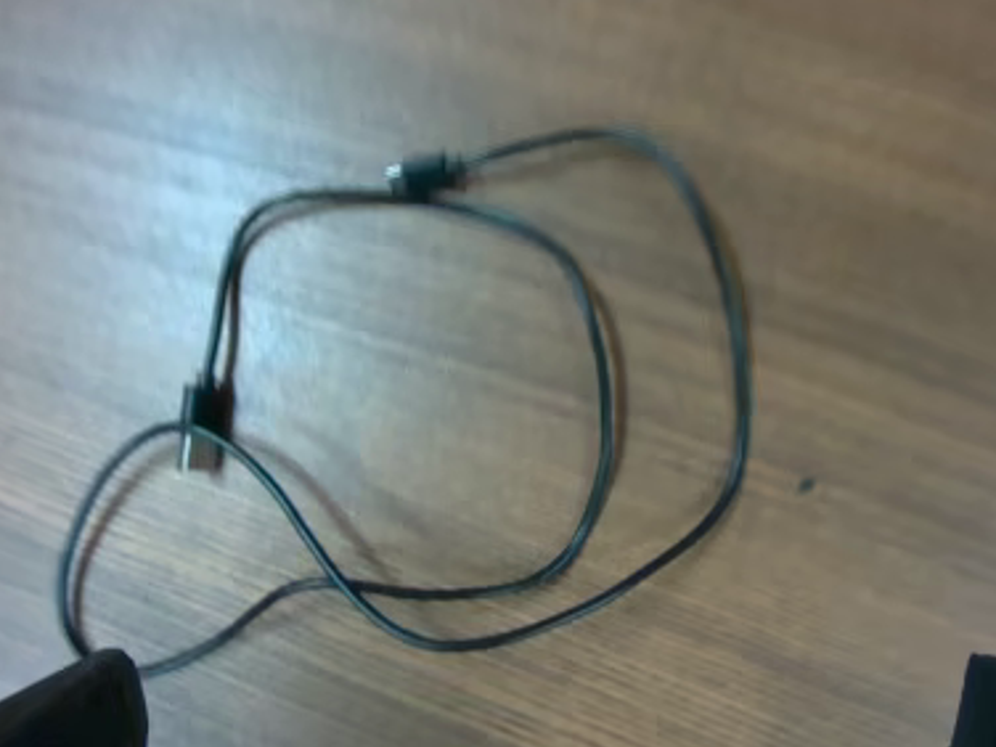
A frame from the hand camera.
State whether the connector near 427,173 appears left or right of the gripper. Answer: Left
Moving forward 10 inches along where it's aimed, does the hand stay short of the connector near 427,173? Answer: Nope
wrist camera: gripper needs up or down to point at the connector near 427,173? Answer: Up
